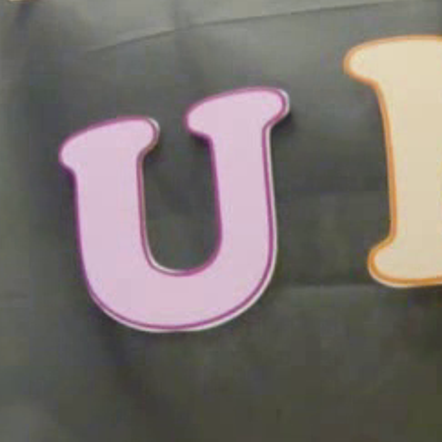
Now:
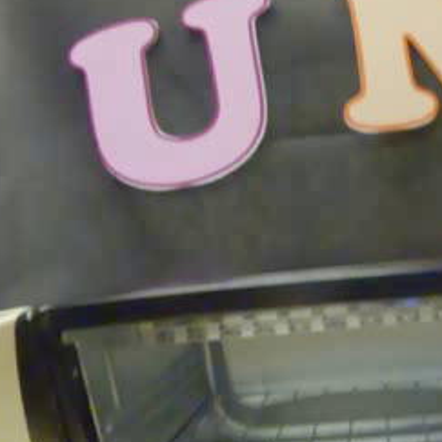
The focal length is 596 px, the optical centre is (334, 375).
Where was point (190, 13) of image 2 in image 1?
[196, 115]
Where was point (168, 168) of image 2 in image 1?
[159, 306]
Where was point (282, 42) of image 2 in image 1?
[300, 160]
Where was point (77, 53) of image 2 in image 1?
[68, 152]
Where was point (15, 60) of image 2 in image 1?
[5, 149]
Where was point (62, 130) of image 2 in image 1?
[50, 239]
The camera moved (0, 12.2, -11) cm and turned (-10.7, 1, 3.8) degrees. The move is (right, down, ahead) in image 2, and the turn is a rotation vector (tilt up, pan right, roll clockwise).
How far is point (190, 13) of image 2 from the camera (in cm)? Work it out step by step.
Same point in image 1: (196, 115)
Lens distortion: too large to triangulate
Depth by eye ~ 65.7 cm
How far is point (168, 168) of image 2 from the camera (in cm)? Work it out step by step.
Same point in image 1: (159, 306)
Lens distortion: too large to triangulate
Depth by eye ~ 74.5 cm
